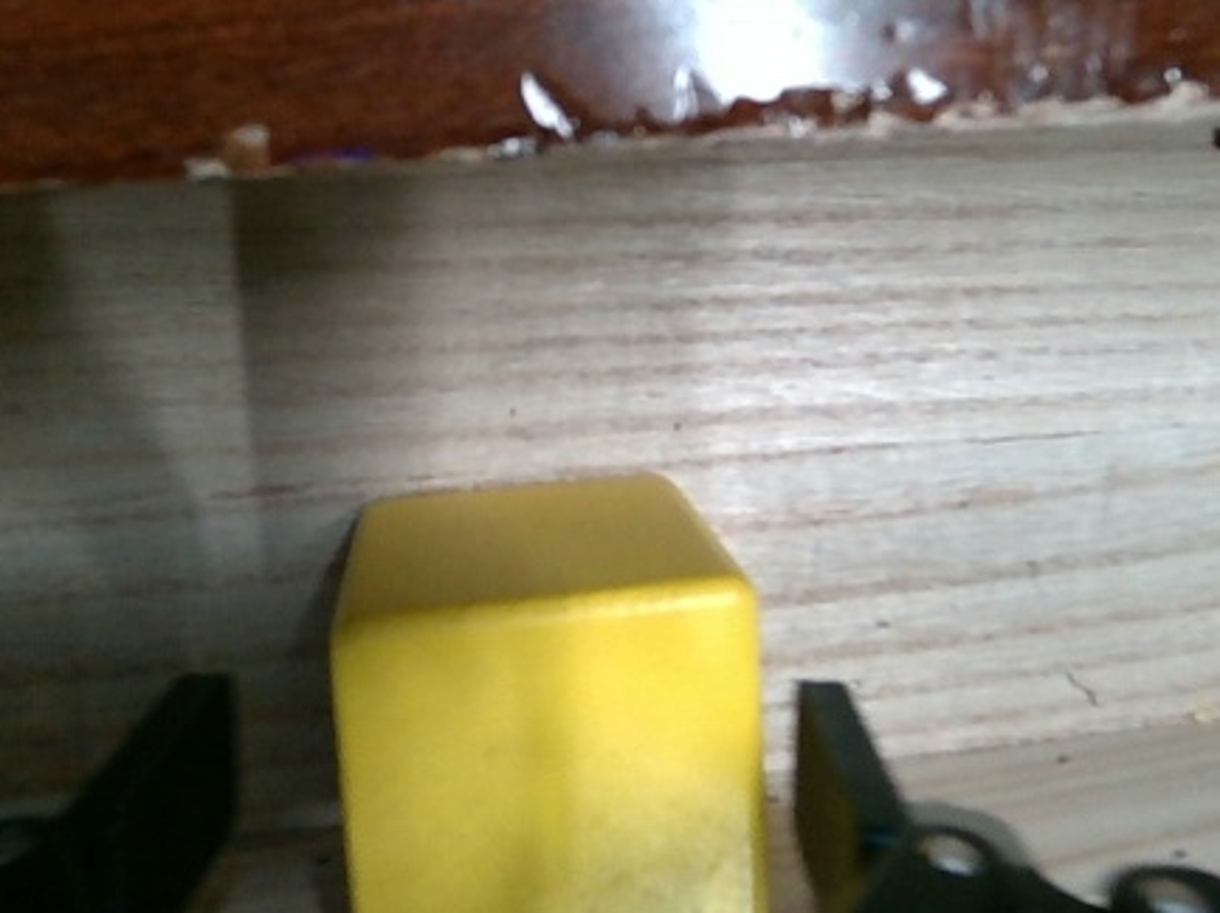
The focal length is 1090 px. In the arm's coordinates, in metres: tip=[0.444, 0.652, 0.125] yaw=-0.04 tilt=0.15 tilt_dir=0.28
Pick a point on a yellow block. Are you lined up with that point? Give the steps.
Yellow block: at (542, 643)
Where the gripper would land: (524, 719)
Error right in the picture ≈ -0.001 m
Error up in the picture ≈ 0.025 m
Picture right, in the arm's axes = (cos(yaw), sin(yaw)) = (cos(-0.04), sin(-0.04)) = (0.999, -0.040)
Picture up, in the arm's axes = (-sin(yaw), cos(yaw)) = (0.040, 0.999)
Move = error right × picture right + error up × picture up = -0.001 × (0.999, -0.040) + 0.025 × (0.040, 0.999) = (0.000, 0.025) m
Target = tip + move = (0.444, 0.652) + (0.000, 0.025) = (0.444, 0.677) m
Distance to move = √(0.000² + 0.025²) = 0.025 m
Lined up (within 0.02 m)? 0.025 ≥ 0.02, so no
